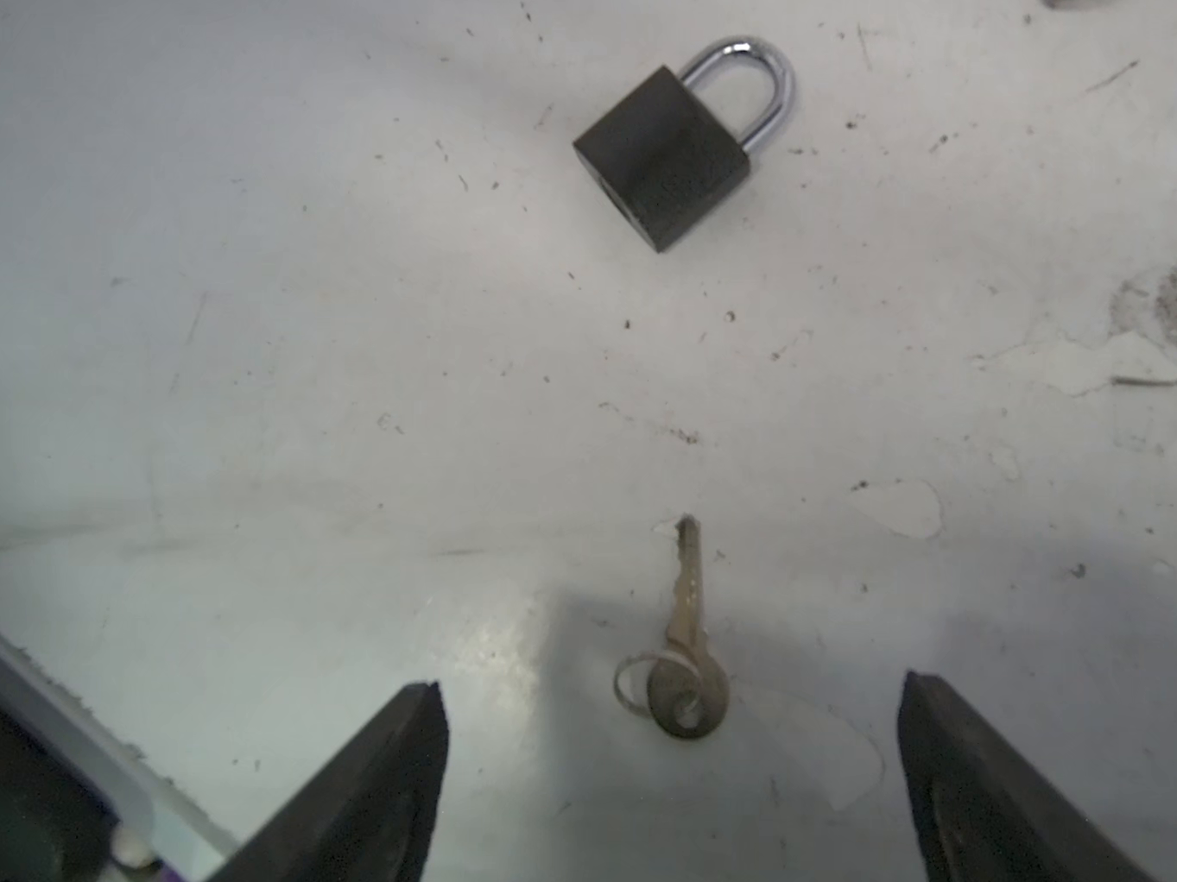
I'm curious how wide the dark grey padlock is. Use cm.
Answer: about 3.2 cm
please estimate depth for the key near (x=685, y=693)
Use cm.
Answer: about 11.8 cm
